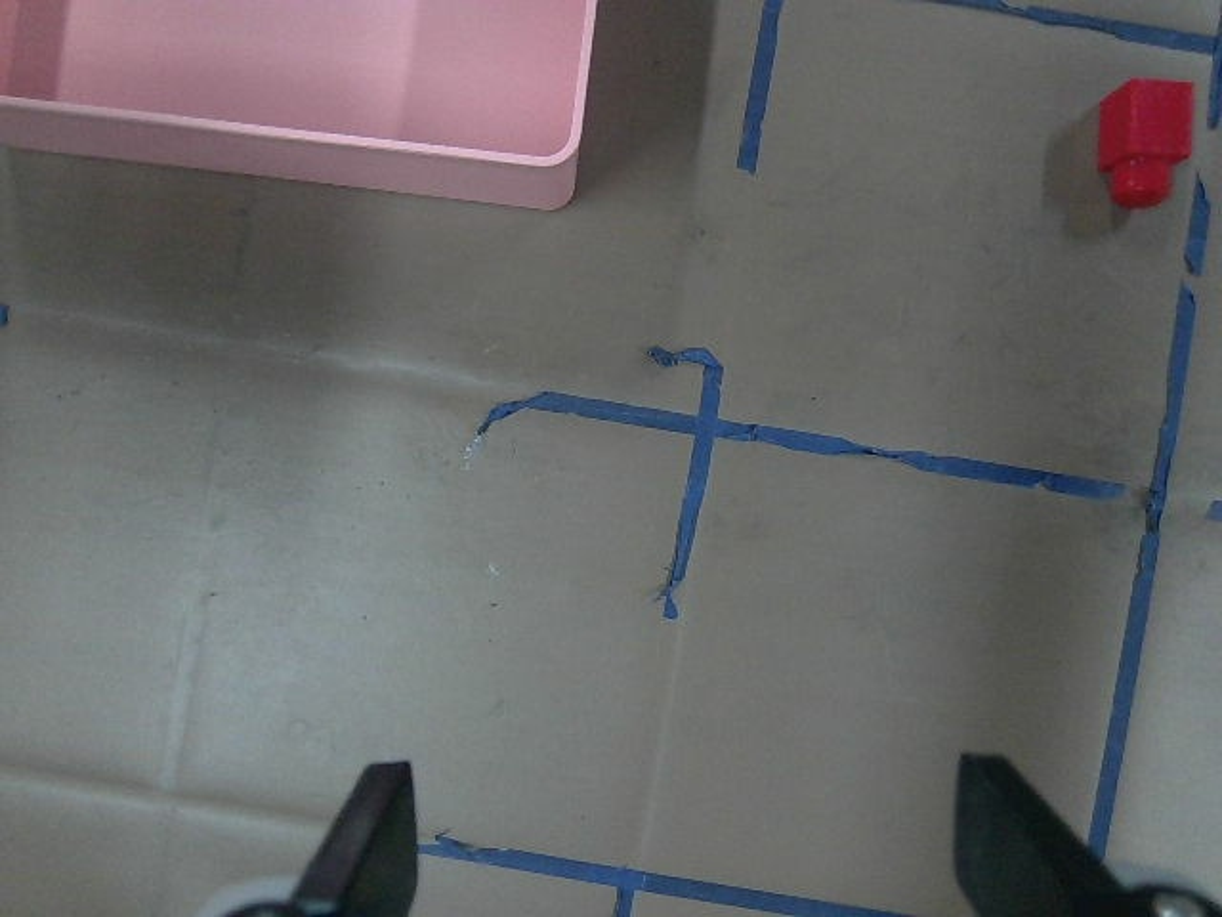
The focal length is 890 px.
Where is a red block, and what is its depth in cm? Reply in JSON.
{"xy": [1142, 138], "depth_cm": 42.9}
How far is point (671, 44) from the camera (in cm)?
46.3
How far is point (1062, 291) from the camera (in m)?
0.462
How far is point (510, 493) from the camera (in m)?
0.466
